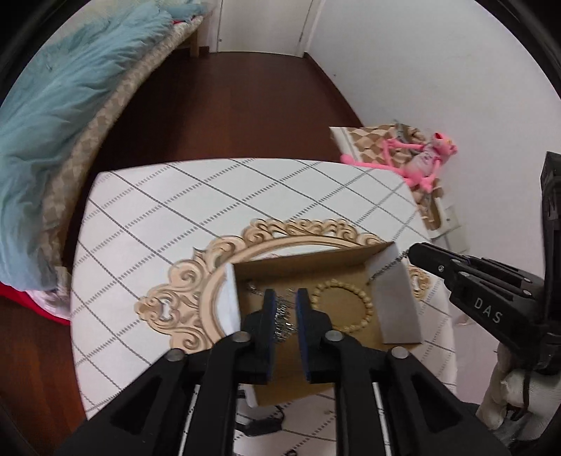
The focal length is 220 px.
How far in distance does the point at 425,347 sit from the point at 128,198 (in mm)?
488

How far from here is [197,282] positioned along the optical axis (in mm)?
225

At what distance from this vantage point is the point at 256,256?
0.252 metres

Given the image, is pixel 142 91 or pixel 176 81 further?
pixel 176 81

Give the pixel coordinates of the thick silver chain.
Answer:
[282,317]

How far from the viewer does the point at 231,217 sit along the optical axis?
0.871ft

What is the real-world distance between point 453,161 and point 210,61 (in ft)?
6.330

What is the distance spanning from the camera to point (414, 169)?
2.151 feet

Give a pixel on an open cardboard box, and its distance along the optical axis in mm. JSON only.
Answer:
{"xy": [398, 309], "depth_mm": 211}

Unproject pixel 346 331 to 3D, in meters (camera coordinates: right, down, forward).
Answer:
(0.075, 0.108, 0.228)

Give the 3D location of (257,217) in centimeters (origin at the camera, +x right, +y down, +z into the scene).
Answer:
(-3.1, -2.7, 27.3)

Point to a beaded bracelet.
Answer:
(342, 305)

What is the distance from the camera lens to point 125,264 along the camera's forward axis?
0.210 m

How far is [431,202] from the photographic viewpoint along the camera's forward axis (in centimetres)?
67.6

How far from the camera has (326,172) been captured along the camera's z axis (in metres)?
0.332

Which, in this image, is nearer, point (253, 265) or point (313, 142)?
point (253, 265)

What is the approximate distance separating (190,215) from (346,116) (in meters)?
1.344

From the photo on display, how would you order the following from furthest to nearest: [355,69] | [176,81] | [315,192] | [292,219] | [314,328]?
[176,81] → [355,69] → [315,192] → [292,219] → [314,328]

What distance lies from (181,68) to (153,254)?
184.8 cm

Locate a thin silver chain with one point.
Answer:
(387, 268)

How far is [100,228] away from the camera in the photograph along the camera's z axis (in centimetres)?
21.7

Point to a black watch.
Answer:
[261, 426]
